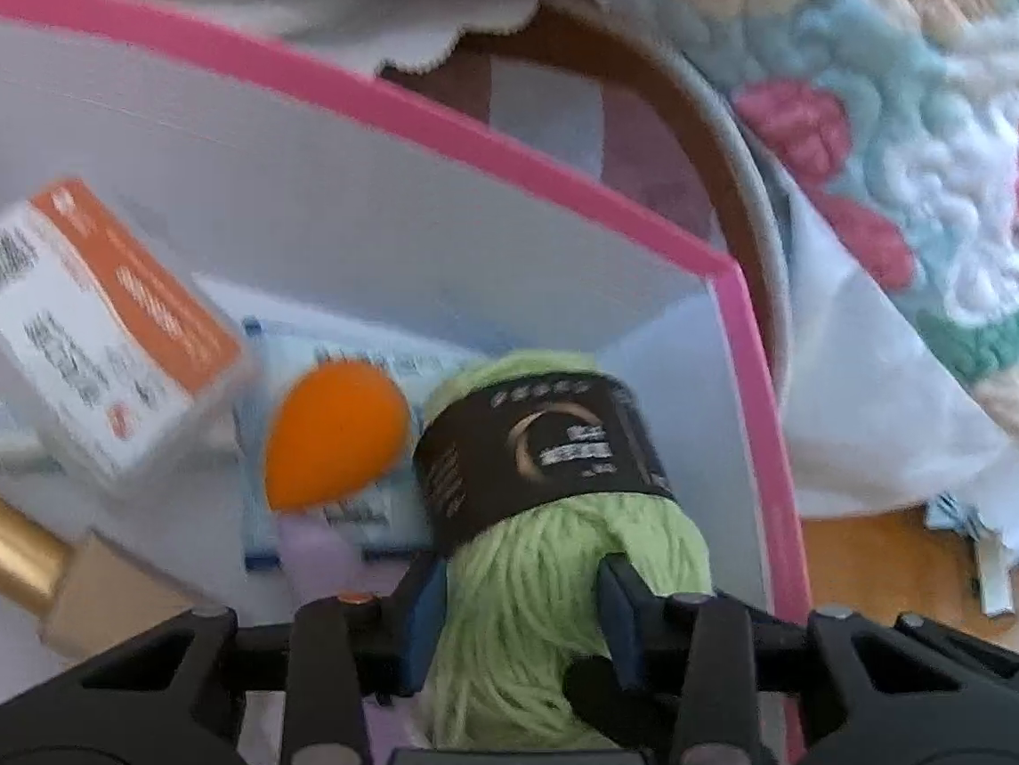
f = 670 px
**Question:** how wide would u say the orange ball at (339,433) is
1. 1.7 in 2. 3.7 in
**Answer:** 1.

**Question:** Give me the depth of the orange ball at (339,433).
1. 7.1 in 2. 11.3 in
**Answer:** 1.

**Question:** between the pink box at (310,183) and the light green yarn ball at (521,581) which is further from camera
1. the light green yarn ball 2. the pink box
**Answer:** 2.

